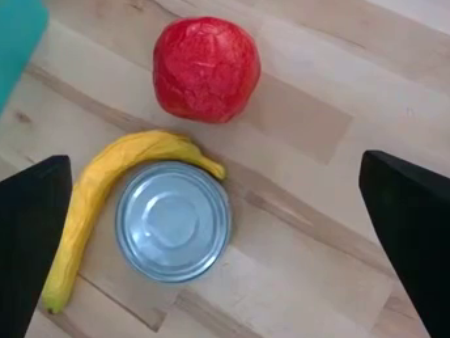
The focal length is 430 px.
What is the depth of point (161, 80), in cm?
29.2
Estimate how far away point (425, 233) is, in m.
0.083
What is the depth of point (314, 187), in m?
0.320
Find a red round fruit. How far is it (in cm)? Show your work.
Pixel: (208, 68)
Opposite edges: (153, 69), (260, 69)
Size in the image = 260 - 153 = 107 px
Physical size ≈ 7.4 cm
Distance = focal length * physical size / size in the image = 430 * 7.4 / 107 = 29.7 cm
